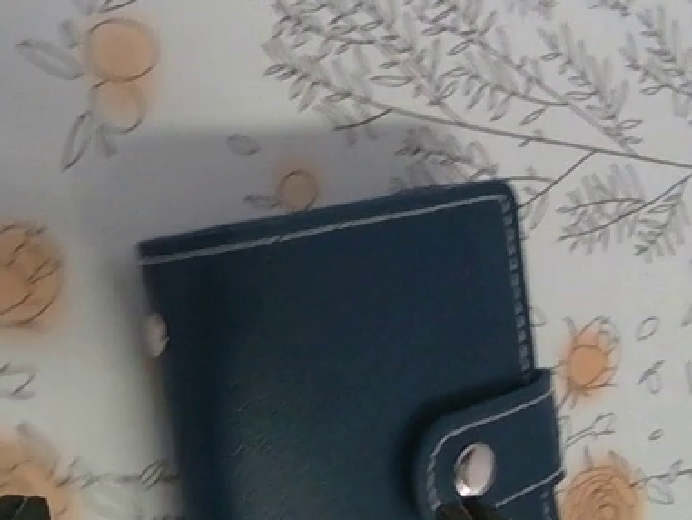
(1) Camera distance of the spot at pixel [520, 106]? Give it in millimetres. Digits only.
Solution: 188
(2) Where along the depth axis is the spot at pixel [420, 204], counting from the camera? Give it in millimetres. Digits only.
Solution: 147
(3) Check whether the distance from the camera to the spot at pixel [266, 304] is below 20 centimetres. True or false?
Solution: True
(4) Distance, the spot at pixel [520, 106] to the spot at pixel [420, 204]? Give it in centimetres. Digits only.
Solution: 5.5
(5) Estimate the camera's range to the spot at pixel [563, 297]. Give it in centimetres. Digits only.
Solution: 19.5
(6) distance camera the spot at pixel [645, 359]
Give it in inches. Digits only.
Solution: 8.3
